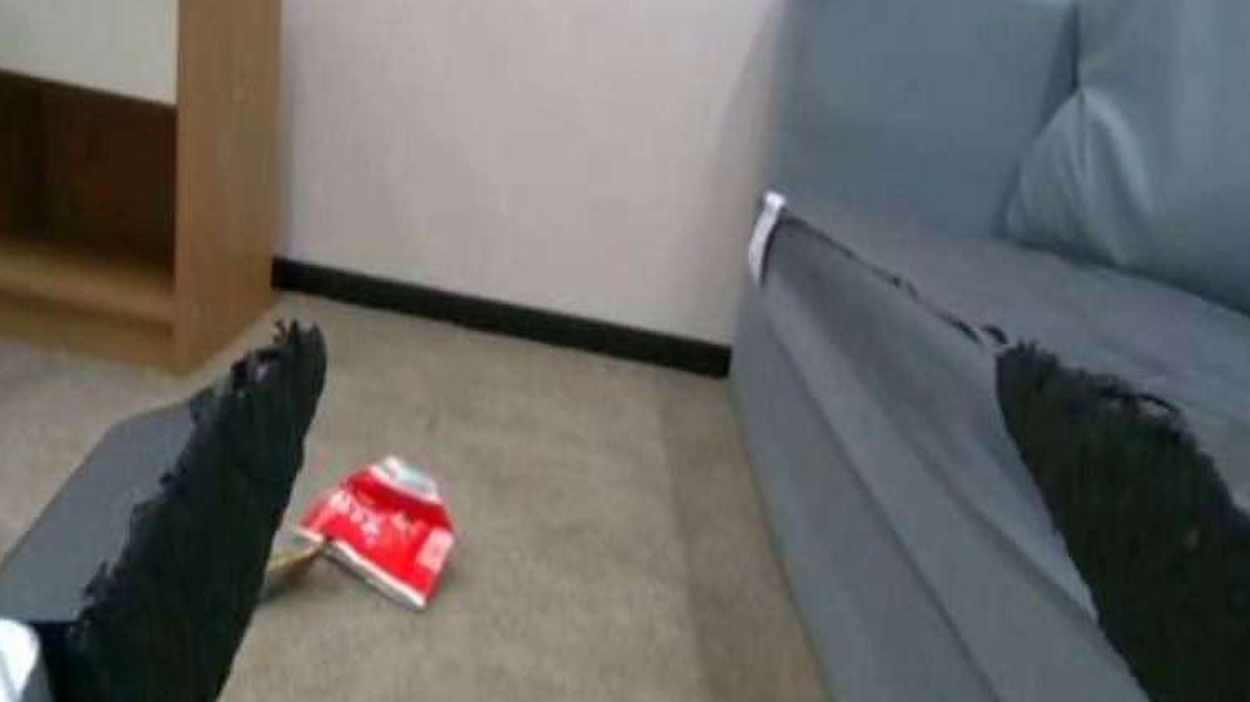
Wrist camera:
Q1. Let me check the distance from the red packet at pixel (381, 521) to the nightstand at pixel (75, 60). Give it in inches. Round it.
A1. 25 in

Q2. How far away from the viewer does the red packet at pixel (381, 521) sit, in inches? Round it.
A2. 32 in

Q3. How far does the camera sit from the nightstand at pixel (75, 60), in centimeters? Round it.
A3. 101 cm

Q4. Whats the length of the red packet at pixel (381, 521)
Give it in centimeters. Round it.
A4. 14 cm

